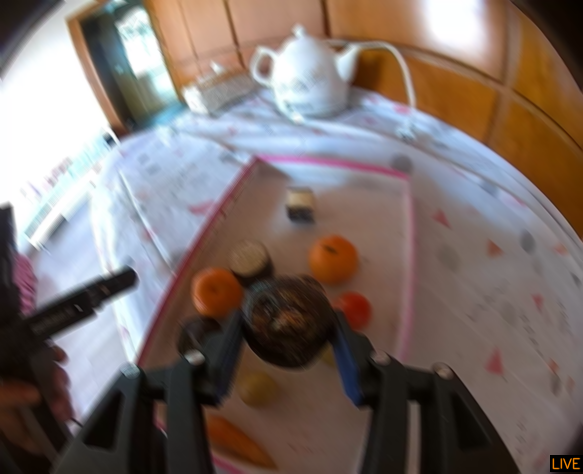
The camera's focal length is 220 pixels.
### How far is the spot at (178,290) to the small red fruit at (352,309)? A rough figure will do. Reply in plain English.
The straight-line distance between the spot at (178,290) and the small red fruit at (352,309) is 15 cm.

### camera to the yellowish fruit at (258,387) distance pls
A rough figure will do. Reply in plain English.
Seen from the camera, the yellowish fruit at (258,387) lies at a depth of 13 cm.

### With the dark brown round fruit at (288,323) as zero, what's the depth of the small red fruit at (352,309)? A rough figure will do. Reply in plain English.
The additional distance from the camera to the small red fruit at (352,309), beyond the dark brown round fruit at (288,323), is 5 cm.

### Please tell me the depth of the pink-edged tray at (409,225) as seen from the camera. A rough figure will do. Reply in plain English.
The distance from the camera to the pink-edged tray at (409,225) is 18 cm.

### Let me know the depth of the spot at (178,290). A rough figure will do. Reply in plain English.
The camera sees the spot at (178,290) at a depth of 18 cm.

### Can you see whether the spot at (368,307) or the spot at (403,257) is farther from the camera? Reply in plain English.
From the camera's viewpoint, the farther of the spot at (368,307) and the spot at (403,257) is the spot at (403,257).

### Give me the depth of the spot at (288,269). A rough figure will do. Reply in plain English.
Seen from the camera, the spot at (288,269) lies at a depth of 20 cm.

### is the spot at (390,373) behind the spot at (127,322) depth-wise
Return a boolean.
False

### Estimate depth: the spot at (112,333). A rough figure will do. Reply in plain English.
The estimated depth of the spot at (112,333) from the camera is 22 cm.

